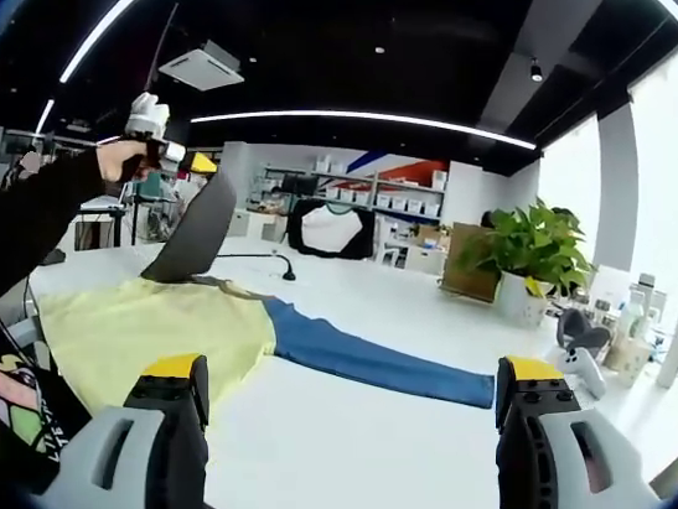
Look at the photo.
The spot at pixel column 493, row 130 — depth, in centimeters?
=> Approx. 331.8 centimeters.
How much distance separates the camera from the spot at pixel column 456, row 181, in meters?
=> Approx. 4.888 meters.
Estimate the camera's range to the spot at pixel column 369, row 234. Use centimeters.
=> Approx. 131.3 centimeters.
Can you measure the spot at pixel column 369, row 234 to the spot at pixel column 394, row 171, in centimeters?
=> Approx. 434.0 centimeters.
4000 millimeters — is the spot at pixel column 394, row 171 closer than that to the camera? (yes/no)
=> No.
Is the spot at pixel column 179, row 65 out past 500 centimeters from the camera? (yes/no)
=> No.
